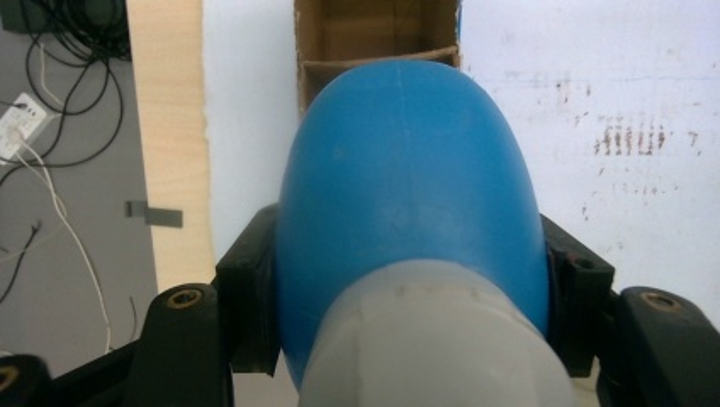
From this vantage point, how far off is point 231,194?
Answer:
42 cm
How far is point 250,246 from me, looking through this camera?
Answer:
8 cm
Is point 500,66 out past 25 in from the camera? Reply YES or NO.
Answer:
NO
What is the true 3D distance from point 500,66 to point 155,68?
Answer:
37 cm
